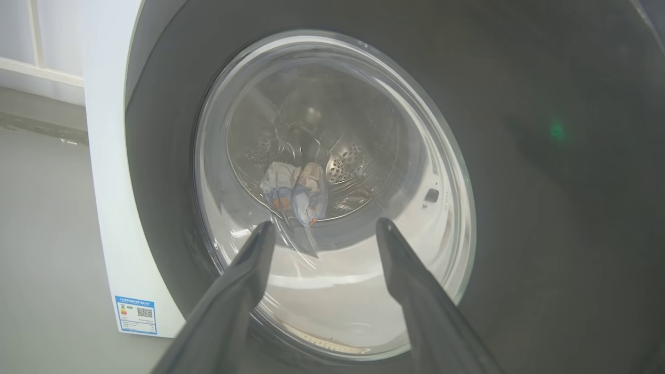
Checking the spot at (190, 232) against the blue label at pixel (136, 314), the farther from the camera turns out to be the blue label at pixel (136, 314).
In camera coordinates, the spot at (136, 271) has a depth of 41.4 centimeters.
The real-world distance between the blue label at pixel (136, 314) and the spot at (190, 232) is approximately 28.3 centimeters.
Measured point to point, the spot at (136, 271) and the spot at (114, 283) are 5.7 centimeters apart.
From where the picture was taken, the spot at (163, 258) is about 34.5 centimeters away.
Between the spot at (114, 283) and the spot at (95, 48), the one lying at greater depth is the spot at (114, 283).
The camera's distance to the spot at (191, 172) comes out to 32.3 centimeters.
